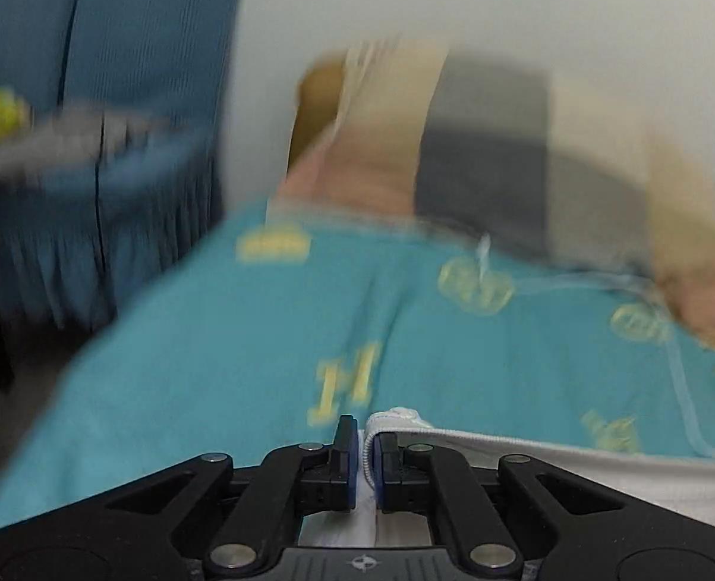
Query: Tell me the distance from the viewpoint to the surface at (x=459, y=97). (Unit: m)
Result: 0.505 metres
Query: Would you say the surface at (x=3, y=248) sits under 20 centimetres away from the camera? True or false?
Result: false
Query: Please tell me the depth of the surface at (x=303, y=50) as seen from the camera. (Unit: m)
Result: 0.748 metres
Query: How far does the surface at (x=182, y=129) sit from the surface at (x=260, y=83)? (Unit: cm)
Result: 28.5 centimetres
